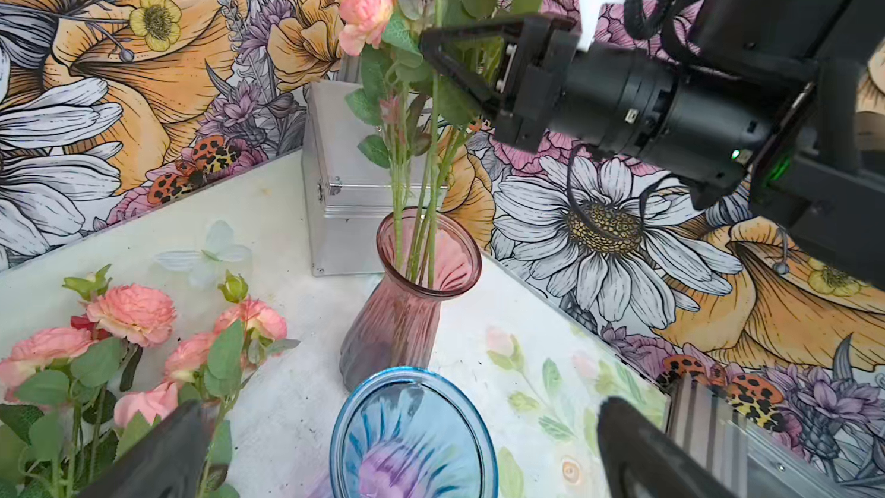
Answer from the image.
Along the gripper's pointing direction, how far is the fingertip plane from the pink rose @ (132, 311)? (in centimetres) 24.2 cm
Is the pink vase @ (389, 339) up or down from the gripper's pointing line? down
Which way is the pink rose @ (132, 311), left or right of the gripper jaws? left
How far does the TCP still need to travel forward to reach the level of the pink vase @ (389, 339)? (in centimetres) 24.4 cm
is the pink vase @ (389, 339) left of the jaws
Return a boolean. true
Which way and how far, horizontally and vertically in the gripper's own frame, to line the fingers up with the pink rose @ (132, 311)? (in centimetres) left 27.0 cm, down 18.3 cm
